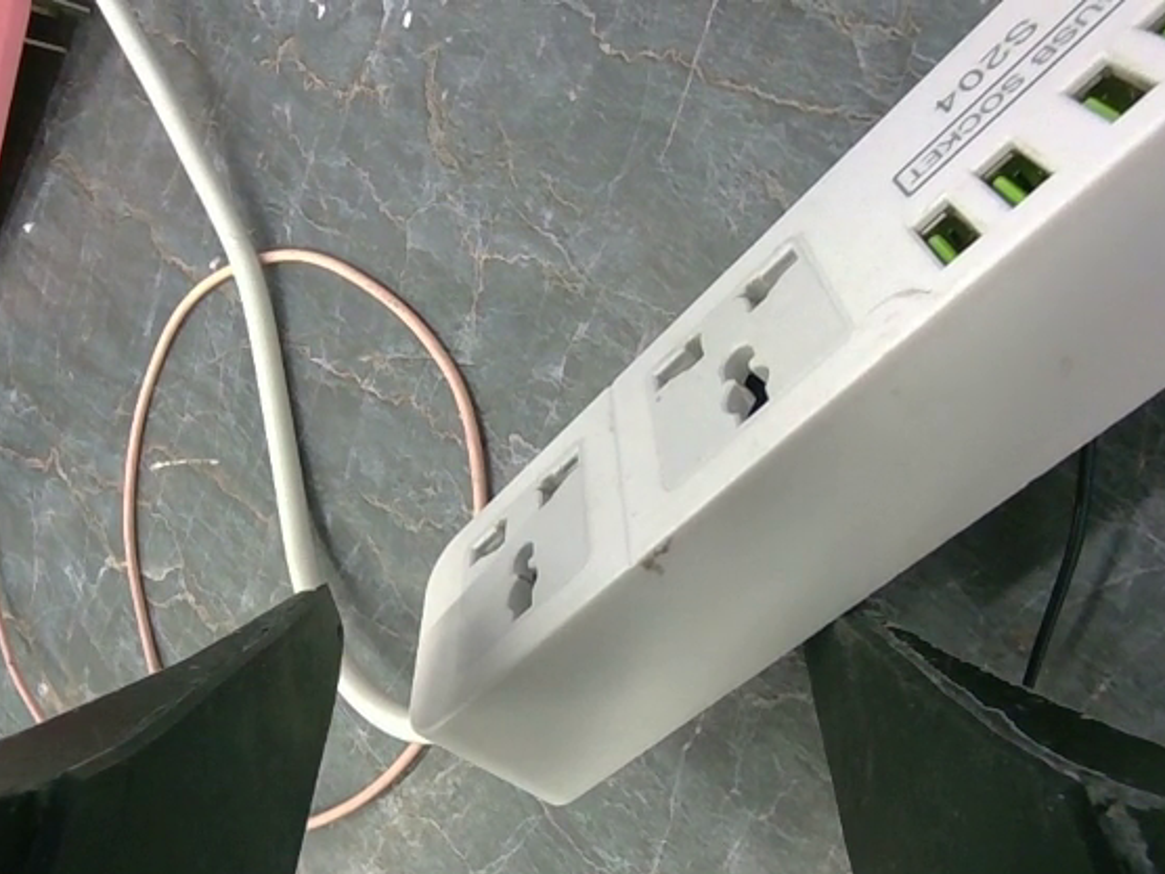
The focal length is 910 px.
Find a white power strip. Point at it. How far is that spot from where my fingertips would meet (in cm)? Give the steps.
Where the fingertips would meet: at (570, 608), depth ≈ 15.0 cm
White power strip: at (1149, 156), depth ≈ 9.0 cm
Forward = object depth − fingertip depth = 9.0 − 15.0 = -6.0 cm
Right of the fingertips ≈ 5.9 cm
Down from the fingertips ≈ -5.2 cm
Total distance = √(forward² + right² + down²) = √((-6.0)² + 5.9² + (-5.2)²) = 9.9 cm
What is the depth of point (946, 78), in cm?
12.0
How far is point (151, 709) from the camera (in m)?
0.093
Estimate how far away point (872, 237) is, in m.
0.115
